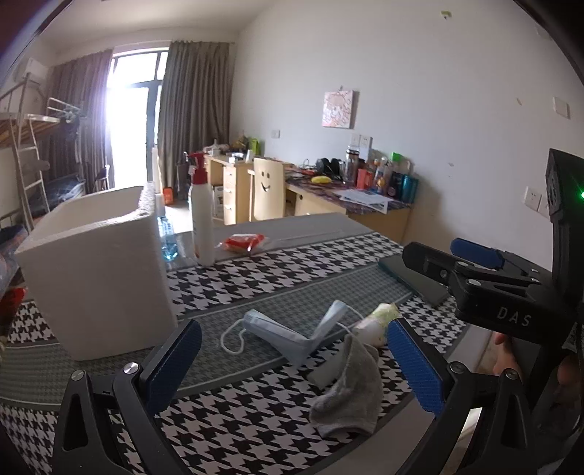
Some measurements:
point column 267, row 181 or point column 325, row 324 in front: point column 325, row 324
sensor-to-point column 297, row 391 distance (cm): 20.6
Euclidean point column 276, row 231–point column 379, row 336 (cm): 37.9
